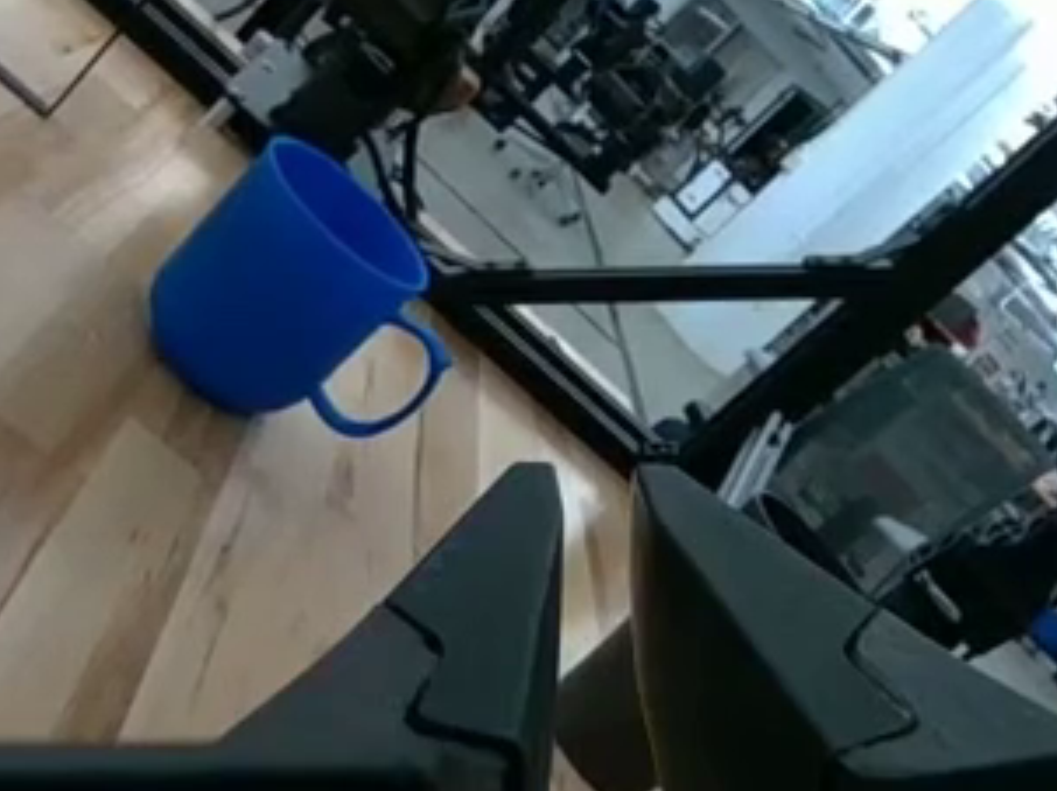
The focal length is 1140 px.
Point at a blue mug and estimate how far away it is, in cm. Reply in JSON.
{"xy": [295, 274], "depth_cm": 44.8}
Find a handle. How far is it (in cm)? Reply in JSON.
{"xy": [341, 421], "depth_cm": 50.4}
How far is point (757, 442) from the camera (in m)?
0.841
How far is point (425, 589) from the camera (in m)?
0.077
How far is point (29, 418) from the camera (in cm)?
38.1
